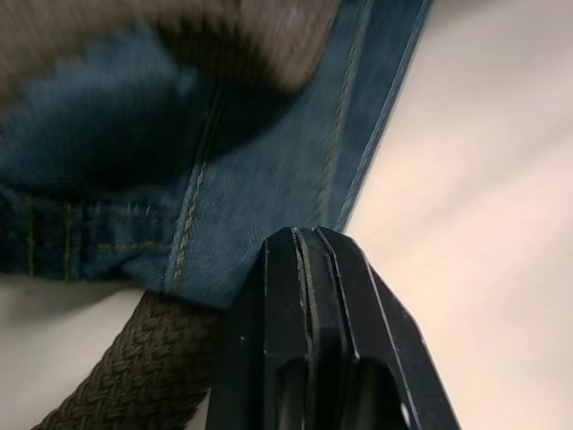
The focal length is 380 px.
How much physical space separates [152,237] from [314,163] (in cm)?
4.7

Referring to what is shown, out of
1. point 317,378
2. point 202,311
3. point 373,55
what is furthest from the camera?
point 373,55

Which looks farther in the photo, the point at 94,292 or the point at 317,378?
the point at 94,292

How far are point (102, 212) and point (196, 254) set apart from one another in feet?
0.075

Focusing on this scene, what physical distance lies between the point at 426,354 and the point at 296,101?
74mm

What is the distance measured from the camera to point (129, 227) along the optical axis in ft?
0.285

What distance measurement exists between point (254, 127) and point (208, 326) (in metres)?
0.052

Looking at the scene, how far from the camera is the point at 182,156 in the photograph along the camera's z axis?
0.094m

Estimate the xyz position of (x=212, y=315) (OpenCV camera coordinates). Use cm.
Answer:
(-1.8, 2.4, 9.1)

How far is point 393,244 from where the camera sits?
11.8 centimetres

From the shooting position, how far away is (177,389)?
0.084m

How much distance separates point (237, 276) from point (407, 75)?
94 millimetres

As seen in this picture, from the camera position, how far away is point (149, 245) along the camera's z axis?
0.089 metres

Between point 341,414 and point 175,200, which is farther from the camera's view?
point 175,200

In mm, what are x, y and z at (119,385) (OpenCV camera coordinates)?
(-37, 38, 82)

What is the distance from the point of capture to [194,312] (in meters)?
0.091

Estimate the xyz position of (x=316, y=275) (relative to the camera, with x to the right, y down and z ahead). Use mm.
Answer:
(5, 11, 68)

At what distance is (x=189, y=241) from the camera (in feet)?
0.299

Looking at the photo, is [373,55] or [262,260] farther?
[373,55]

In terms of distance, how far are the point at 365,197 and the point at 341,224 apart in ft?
0.056

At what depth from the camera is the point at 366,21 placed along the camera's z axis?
0.117 metres

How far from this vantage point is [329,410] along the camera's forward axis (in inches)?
2.45

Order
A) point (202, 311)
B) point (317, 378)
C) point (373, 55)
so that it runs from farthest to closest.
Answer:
point (373, 55)
point (202, 311)
point (317, 378)
